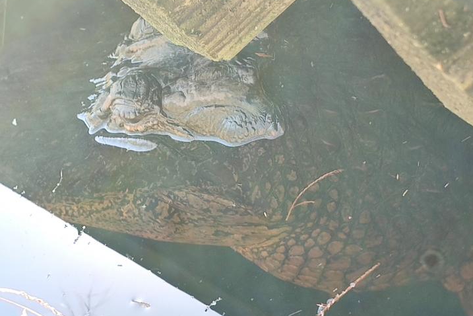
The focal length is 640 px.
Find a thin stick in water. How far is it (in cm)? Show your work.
Position in the image: (307, 188)
Edges: (285, 218), (342, 169)
Size in the image = √((342 − 285)² + (218 − 169)²) = 75 px
Actual size ≈ 5.7 cm
Depth = focal length × actual size / size in the image = 640 × 5.7 / 75 = 48.6 cm
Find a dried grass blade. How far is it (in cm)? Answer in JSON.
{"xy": [26, 297], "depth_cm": 52.2}
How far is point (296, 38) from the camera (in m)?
0.505
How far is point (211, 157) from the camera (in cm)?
49.3
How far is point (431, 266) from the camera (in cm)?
49.1
